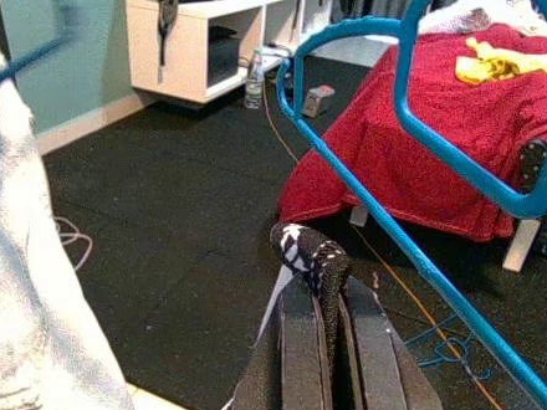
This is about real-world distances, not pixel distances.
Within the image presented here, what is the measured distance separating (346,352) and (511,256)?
141.5 cm

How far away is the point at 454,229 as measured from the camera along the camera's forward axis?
3.811 feet

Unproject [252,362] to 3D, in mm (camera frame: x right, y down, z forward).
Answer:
(-3, 25, 79)

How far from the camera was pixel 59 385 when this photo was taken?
297 millimetres

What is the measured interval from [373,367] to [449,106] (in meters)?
1.217

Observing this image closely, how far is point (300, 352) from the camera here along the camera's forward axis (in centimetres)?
7.6

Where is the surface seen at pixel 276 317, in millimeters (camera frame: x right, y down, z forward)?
(0, 19, 85)

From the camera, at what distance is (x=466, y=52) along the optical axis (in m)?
1.347

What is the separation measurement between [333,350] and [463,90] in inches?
49.59

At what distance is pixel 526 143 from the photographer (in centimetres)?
100.6

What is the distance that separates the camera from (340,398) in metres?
0.074

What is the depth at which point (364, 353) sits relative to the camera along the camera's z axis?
76 millimetres

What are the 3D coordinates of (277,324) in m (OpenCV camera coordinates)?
(0.001, 0.020, 0.082)

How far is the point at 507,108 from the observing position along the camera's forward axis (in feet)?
3.791

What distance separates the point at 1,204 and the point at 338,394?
258 millimetres

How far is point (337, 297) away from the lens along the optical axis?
0.282 feet
